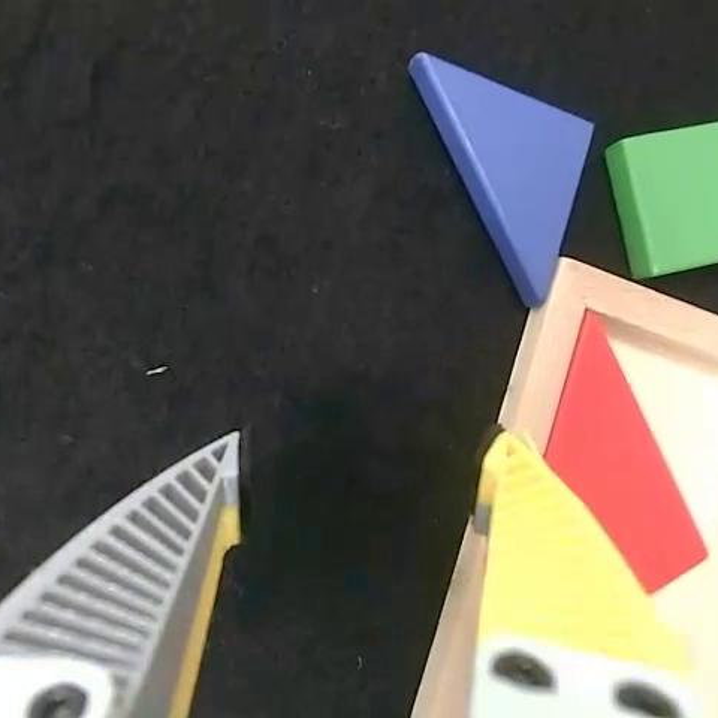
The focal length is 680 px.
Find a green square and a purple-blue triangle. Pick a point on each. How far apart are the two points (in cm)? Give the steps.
Green square: pixel (685, 195), depth: about 16.8 cm
Purple-blue triangle: pixel (506, 157), depth: about 16.4 cm
Difference across the image: about 4.6 cm
Depth difference = 16.8 - 16.4 = 0.4 cm
Straight-line distance = sqrt(difference across the image^2 + depth difference^2) = sqrt(4.6^2 + 0.4^2) = 4.6 cm
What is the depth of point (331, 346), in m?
0.158
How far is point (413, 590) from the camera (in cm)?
15.9
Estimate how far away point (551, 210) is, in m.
0.165
